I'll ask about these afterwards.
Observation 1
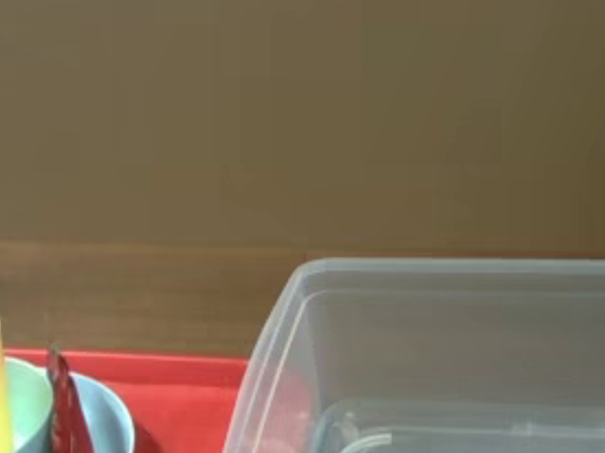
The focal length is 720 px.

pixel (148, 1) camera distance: 57 cm
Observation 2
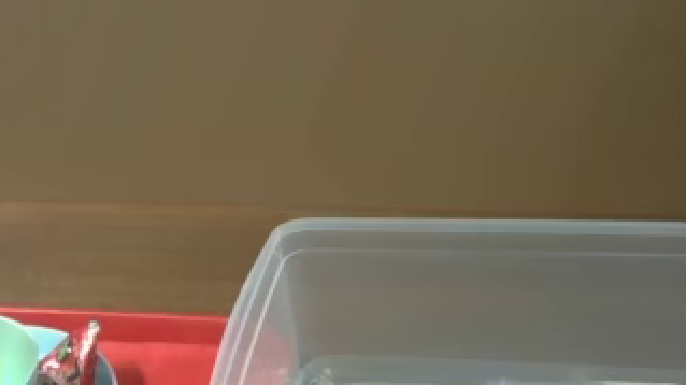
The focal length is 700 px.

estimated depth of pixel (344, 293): 37 cm
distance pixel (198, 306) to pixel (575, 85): 34 cm
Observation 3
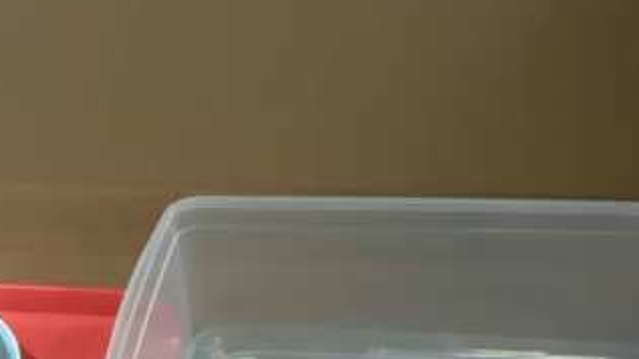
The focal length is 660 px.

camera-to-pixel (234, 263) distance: 37 cm
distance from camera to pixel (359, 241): 37 cm
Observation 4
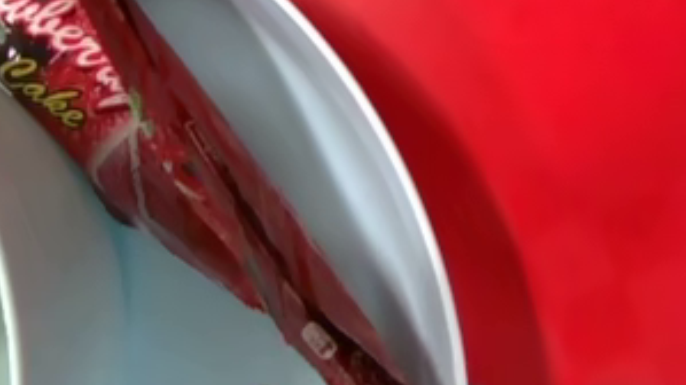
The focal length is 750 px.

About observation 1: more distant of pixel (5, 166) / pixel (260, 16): pixel (5, 166)
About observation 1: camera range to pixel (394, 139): 58 cm
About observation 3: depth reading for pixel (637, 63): 58 cm
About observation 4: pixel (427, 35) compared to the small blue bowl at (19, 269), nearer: the small blue bowl at (19, 269)
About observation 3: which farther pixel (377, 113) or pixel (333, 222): pixel (377, 113)
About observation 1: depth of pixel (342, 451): 36 cm
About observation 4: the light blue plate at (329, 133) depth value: 12 cm
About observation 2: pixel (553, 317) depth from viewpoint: 37 cm
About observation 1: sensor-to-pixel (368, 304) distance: 36 cm
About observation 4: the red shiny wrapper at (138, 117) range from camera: 11 cm
